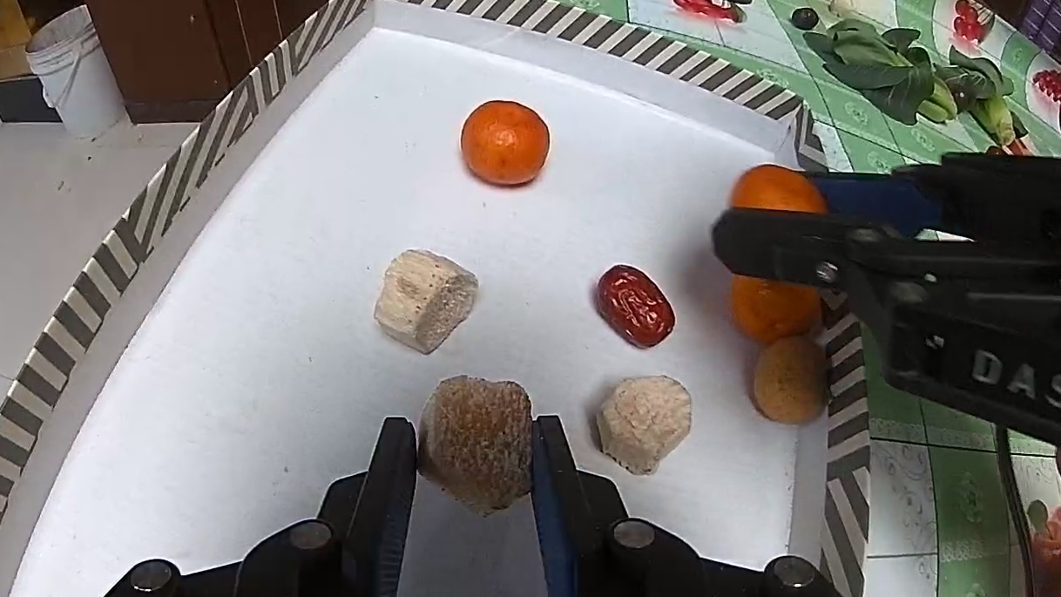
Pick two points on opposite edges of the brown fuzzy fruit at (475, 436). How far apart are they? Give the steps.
True size ≈ 3.0 cm
Edges: (475, 376), (475, 512)
Size in the image = 512 - 376 = 136 px
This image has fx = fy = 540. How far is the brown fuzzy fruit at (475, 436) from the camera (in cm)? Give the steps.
Depth = focal length × true size / size in the image = 540 × 3.0 / 136 = 11.9 cm
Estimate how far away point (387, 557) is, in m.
0.081
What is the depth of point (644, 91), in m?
0.236
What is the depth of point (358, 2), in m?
0.223
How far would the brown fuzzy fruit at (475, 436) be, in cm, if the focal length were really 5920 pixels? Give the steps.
Depth = focal length × true size / size in the image = 5920 × 3.0 / 136 = 130.6 cm
